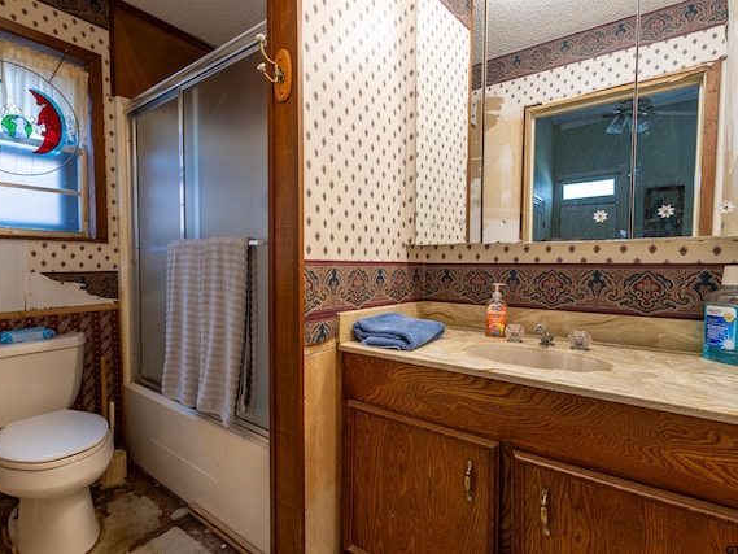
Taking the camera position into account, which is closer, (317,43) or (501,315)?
(317,43)

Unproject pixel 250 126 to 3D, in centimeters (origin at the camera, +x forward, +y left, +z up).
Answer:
(139, 42, 54)

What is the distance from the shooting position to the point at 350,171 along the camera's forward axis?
122cm

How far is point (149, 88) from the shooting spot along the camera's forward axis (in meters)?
1.89

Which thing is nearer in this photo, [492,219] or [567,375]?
[567,375]

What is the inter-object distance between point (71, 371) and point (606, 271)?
6.95ft

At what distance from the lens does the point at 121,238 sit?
6.42 ft

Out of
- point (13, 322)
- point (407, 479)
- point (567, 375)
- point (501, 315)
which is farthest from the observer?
point (13, 322)

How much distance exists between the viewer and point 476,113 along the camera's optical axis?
58.3 inches

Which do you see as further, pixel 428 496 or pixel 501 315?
pixel 501 315

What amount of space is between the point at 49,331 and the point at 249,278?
1.03m

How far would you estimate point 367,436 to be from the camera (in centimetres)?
115

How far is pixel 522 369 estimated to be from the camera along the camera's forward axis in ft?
3.11

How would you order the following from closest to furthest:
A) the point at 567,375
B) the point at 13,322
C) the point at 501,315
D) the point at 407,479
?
the point at 567,375 → the point at 407,479 → the point at 501,315 → the point at 13,322

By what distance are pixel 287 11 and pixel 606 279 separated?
1197 millimetres

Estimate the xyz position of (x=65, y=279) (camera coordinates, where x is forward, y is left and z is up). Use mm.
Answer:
(1778, 1409, -12)

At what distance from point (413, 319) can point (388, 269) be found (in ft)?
0.69

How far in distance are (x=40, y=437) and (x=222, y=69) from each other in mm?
1510

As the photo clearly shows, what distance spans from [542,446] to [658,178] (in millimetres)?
842

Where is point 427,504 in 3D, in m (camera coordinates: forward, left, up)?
(1.04, -0.15, -0.60)

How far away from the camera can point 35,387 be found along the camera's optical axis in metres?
1.57

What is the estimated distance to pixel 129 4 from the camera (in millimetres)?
1936

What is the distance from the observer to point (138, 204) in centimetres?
193
